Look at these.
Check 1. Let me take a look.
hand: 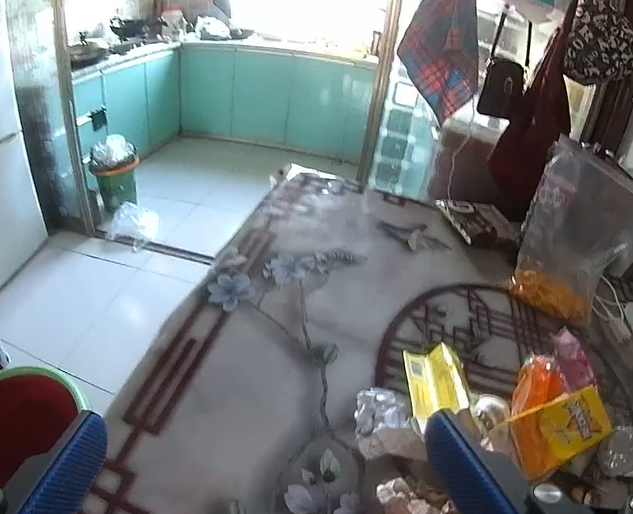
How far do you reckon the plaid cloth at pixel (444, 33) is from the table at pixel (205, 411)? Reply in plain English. 105 centimeters
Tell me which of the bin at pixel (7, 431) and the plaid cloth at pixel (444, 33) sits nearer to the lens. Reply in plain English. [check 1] I'd say the bin.
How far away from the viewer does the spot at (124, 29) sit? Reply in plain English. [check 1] It's roughly 215 centimeters from the lens.
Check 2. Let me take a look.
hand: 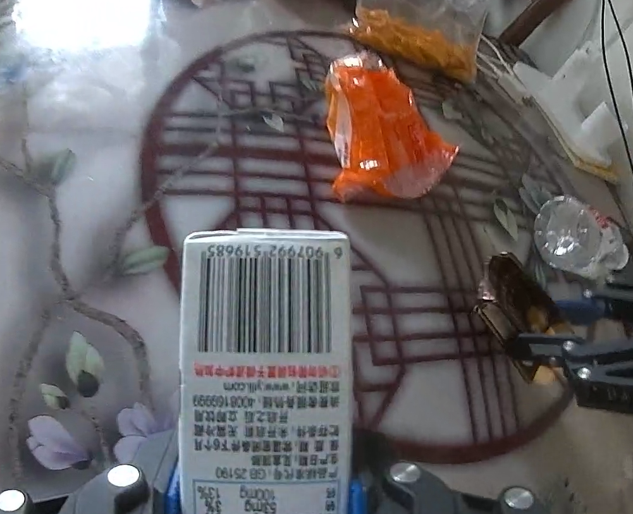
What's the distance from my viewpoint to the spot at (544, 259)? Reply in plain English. I'd estimate 30 centimeters.
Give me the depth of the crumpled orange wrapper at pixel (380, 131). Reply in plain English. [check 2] The camera is 26 centimeters from the crumpled orange wrapper at pixel (380, 131).
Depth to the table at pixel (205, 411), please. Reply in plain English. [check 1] I'd say 34 centimeters.
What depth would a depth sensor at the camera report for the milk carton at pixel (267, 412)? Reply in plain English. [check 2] That's 7 centimeters.
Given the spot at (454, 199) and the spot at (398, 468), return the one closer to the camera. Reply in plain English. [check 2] The spot at (398, 468), I think.
